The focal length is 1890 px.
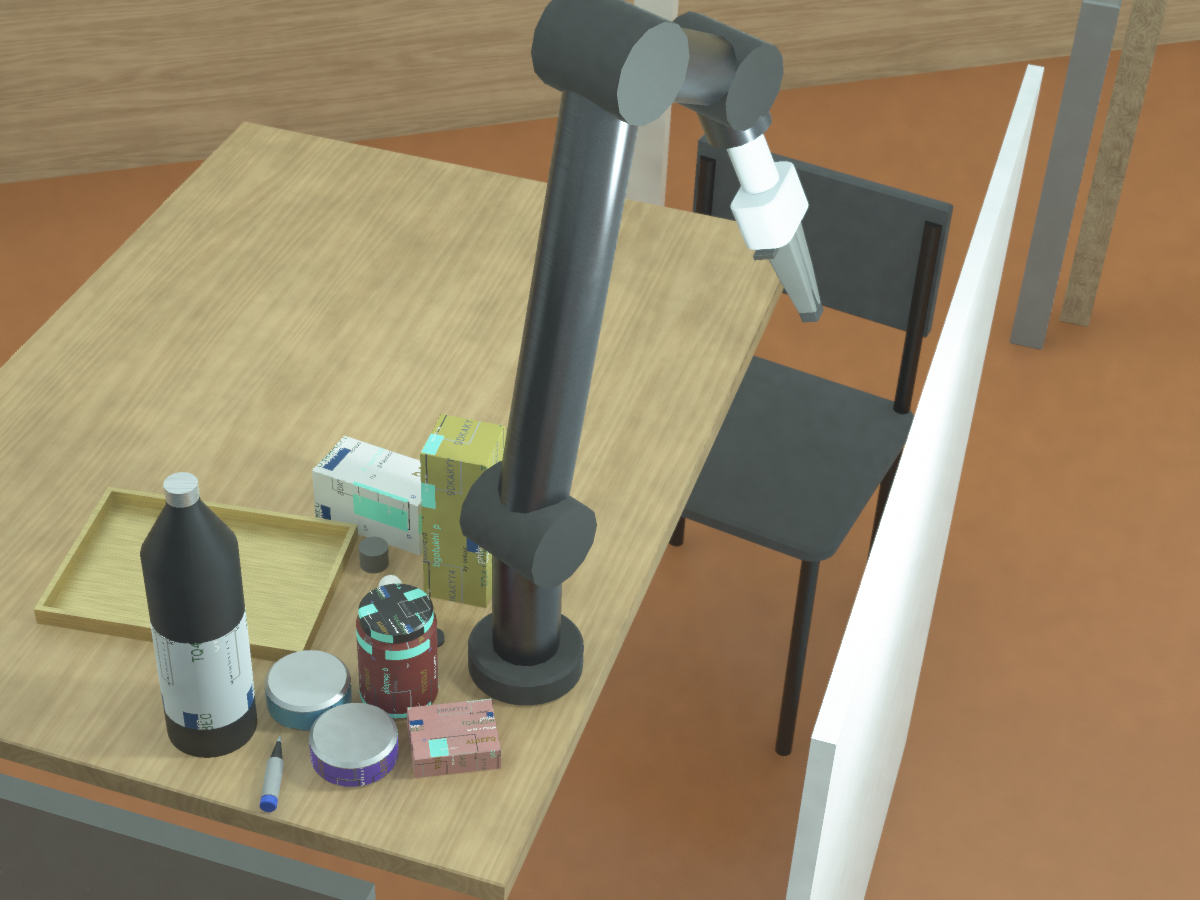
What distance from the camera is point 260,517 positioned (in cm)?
208.8

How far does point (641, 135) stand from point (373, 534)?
5.916ft

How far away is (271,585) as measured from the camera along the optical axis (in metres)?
2.021

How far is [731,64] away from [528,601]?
1.819 feet

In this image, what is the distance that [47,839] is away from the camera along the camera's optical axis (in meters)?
1.346

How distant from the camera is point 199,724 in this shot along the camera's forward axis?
180.3 centimetres

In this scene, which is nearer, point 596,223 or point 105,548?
point 596,223

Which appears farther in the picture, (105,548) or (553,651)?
(105,548)

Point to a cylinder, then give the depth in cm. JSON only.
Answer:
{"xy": [373, 555], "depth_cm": 203.1}

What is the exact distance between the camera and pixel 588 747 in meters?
3.117

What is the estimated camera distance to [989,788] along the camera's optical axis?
3.080m

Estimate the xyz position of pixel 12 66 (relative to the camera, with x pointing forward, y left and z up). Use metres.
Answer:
(4.251, 1.323, 0.864)

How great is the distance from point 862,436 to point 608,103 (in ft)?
5.173

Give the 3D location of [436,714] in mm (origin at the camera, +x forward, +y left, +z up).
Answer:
(1852, 160, -259)

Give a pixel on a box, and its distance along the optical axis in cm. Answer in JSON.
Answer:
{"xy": [442, 500], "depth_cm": 193.0}

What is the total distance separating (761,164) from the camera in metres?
1.932

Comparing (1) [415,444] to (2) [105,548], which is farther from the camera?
(1) [415,444]

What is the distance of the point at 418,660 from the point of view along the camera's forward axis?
6.019 feet

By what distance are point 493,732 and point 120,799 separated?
4.461 feet
